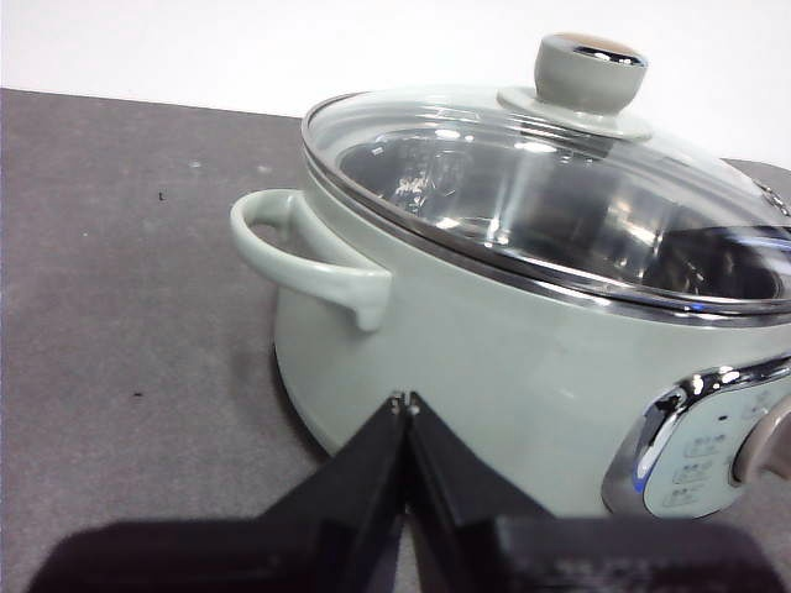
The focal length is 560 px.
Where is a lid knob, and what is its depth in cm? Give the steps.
Pixel: (586, 73)
Endpoints: (536, 59), (638, 88)
Apparent span = √((638 - 536)² + (88 - 59)²) = 106 px
Real span ≈ 4.5 cm
Depth = focal length · real span / apparent span = 560 · 4.5 / 106 = 23.8 cm
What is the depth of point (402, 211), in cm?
19.3
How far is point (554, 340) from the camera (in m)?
0.185
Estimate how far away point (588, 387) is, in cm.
19.0
